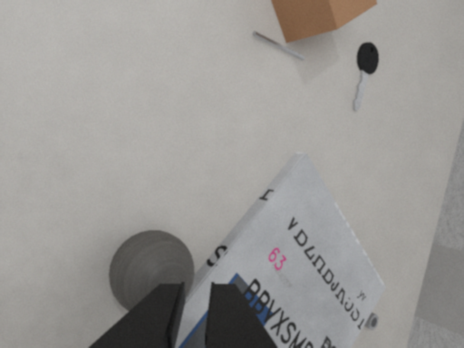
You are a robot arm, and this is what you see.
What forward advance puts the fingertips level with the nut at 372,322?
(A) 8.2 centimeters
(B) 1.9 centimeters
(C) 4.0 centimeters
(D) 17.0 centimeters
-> (D) 17.0 centimeters
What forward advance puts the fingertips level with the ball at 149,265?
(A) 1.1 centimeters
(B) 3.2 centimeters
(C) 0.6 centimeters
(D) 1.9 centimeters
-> (B) 3.2 centimeters
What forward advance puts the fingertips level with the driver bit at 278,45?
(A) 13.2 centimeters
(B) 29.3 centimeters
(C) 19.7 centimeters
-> (A) 13.2 centimeters
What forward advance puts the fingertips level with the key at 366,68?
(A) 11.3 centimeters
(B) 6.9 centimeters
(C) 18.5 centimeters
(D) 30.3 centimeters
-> (C) 18.5 centimeters
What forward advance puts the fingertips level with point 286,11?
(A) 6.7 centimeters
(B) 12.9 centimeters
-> (B) 12.9 centimeters
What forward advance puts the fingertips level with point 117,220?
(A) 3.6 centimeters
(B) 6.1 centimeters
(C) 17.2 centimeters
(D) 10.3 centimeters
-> (B) 6.1 centimeters
